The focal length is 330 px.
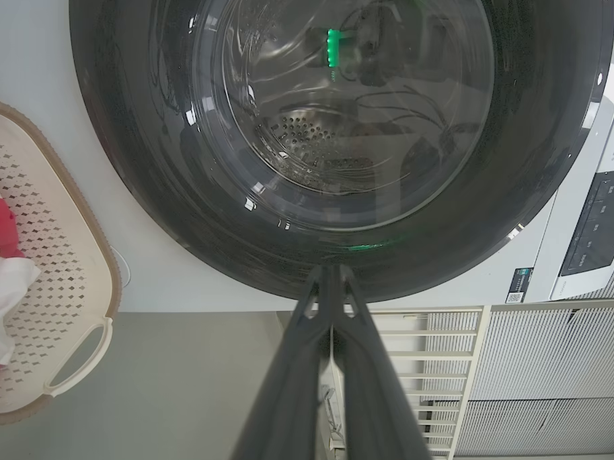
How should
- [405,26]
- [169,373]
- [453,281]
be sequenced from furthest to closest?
[169,373] > [453,281] > [405,26]

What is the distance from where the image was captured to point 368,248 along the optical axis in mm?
384

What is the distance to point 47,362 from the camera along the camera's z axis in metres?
0.383

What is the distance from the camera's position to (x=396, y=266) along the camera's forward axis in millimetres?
381

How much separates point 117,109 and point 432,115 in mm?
313

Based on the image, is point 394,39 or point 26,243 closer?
point 394,39

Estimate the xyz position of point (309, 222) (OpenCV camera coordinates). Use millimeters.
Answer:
(3, -9, 398)

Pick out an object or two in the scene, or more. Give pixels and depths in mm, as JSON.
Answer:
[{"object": "door", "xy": [343, 120], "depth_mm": 362}]

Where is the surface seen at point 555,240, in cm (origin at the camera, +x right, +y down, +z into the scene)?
(29.4, 1.2, 37.0)

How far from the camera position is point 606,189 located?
328 mm

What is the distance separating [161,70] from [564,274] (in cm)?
51.2

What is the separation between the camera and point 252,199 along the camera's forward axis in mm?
392

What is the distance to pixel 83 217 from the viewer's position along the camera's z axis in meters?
0.427

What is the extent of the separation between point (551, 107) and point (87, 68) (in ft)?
1.376

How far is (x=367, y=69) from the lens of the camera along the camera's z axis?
1.090 ft

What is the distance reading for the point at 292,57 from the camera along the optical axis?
0.339 meters

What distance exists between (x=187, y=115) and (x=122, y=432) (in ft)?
2.059

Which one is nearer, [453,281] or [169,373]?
[453,281]
